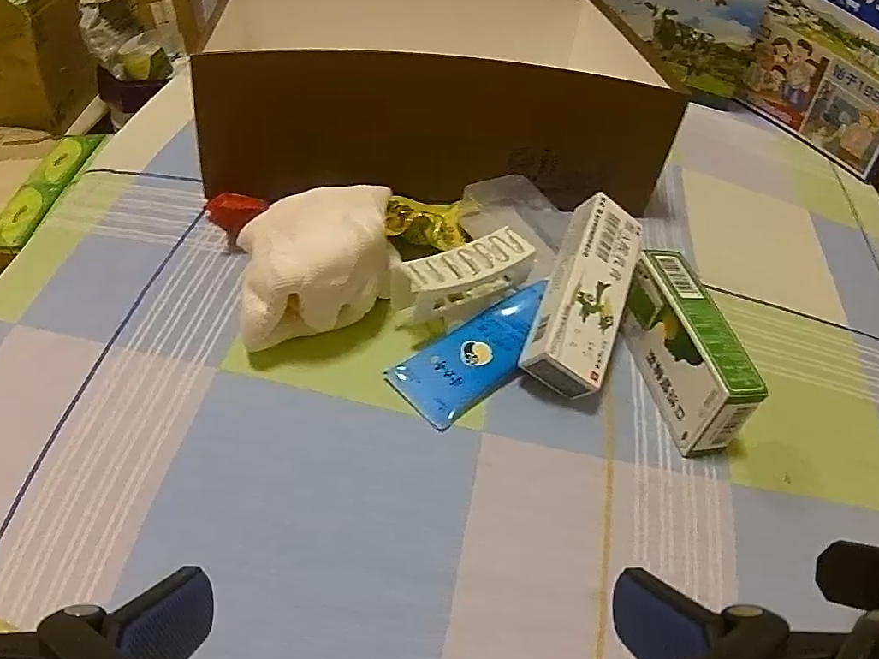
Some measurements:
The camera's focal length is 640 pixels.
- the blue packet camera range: 0.35 m
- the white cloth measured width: 0.08 m
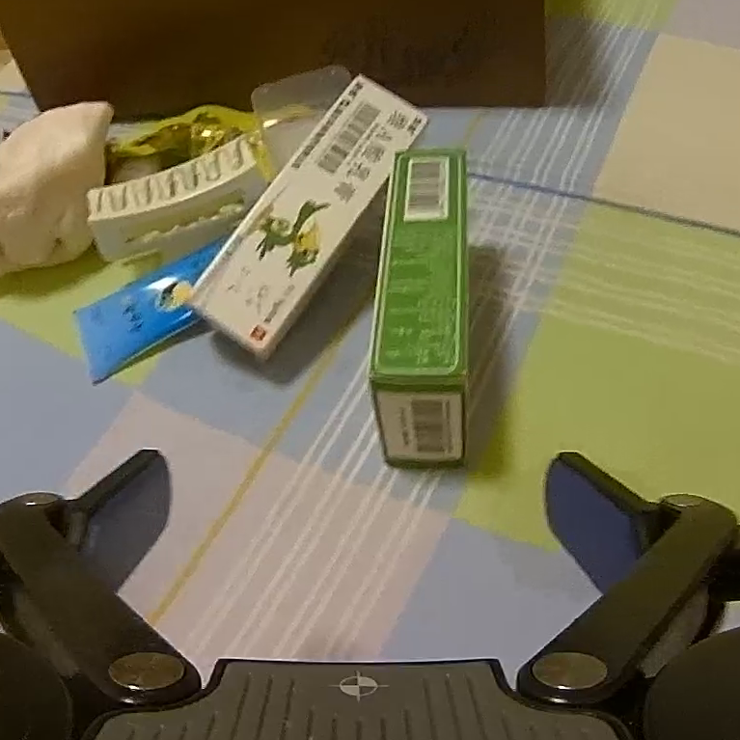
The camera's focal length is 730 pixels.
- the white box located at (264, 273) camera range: 0.28 m
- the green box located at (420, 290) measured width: 0.03 m
